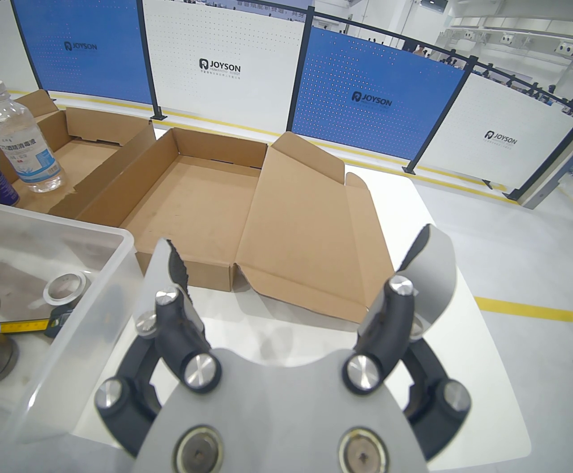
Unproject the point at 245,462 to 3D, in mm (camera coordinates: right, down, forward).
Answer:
(-9, 53, 45)

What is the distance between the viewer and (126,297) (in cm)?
23.4

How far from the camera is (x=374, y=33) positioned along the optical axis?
73.88 inches

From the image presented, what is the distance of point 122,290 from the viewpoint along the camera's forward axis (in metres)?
0.223

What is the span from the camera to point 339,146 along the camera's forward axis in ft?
7.965

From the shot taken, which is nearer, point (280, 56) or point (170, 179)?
point (170, 179)

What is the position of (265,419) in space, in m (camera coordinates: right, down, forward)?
(-0.005, 0.047, 0.051)

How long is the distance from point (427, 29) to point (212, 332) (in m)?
3.773

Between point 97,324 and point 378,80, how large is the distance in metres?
2.493

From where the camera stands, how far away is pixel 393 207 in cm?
50.5

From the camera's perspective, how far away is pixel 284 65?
76.91 inches

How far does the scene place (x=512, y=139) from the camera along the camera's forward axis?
205.4cm

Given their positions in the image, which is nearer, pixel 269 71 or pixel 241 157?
pixel 241 157

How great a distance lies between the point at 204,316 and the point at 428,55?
8.931 ft

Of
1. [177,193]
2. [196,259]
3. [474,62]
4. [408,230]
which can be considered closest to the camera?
[196,259]

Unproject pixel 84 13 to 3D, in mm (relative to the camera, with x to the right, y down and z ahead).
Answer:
(-1933, -2065, 1747)

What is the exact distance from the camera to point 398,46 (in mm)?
1853

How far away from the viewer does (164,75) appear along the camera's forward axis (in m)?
2.125

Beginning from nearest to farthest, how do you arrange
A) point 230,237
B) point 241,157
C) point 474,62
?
point 230,237
point 241,157
point 474,62

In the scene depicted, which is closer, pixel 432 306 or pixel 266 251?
pixel 432 306

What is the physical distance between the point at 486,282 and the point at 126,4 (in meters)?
3.756

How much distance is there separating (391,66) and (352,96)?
15.93 inches

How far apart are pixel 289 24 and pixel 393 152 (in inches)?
63.21
